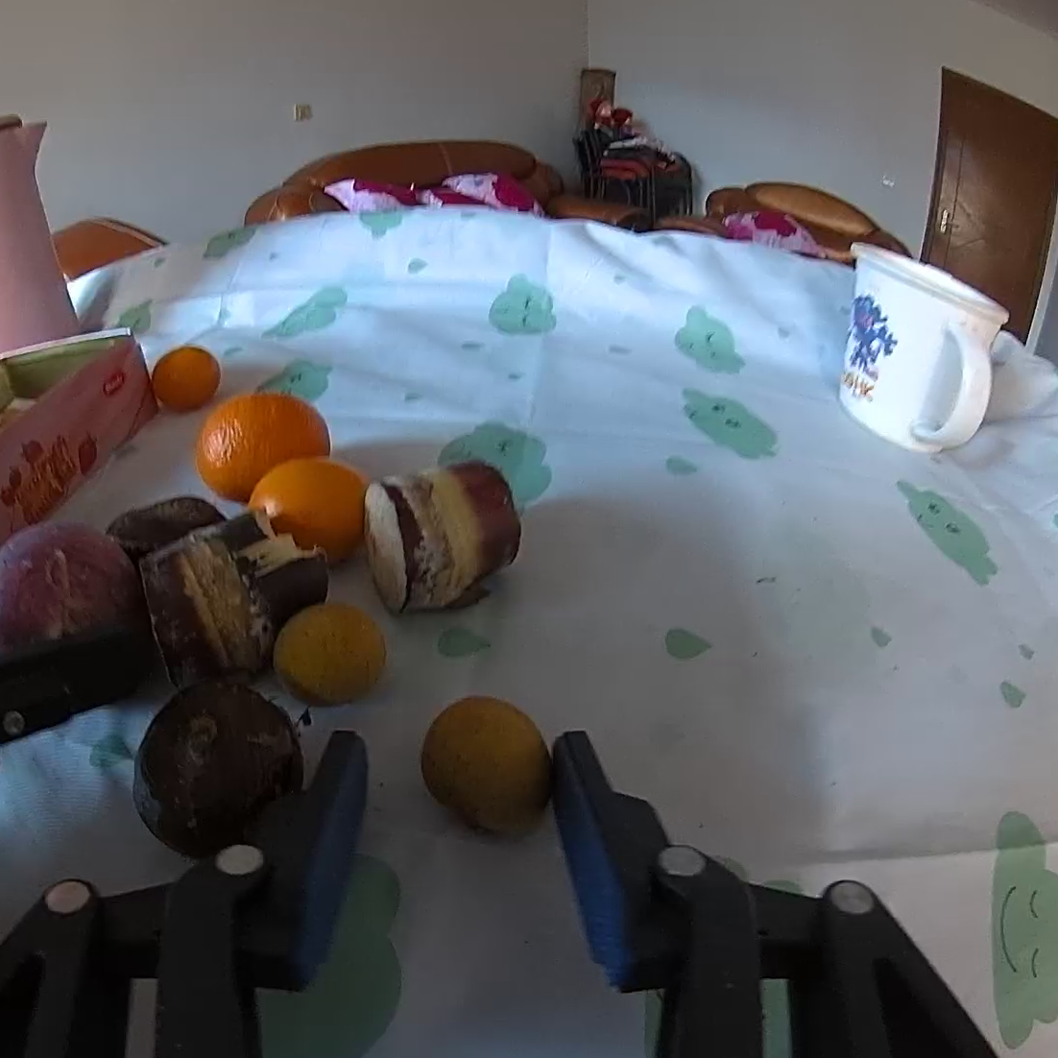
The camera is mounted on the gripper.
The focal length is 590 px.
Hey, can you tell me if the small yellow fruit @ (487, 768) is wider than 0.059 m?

Nope

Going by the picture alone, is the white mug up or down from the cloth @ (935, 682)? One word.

up

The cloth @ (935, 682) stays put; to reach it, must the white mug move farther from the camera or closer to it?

closer

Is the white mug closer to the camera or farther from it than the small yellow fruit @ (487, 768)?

farther

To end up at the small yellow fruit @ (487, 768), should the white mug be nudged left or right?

left

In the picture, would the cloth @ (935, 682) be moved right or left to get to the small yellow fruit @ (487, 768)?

left

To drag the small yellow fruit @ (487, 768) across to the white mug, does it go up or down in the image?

up

